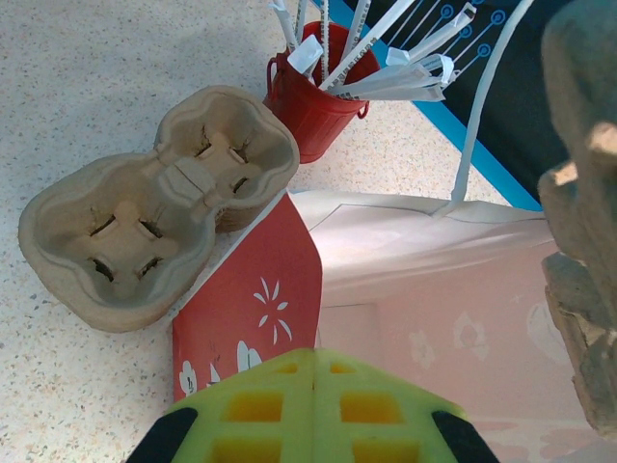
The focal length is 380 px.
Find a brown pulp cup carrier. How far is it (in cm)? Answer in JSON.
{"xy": [117, 238], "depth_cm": 27.6}
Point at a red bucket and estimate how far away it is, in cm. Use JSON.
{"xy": [313, 115], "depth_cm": 35.4}
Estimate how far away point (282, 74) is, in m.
0.342
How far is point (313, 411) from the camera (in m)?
0.062
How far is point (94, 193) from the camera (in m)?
0.247
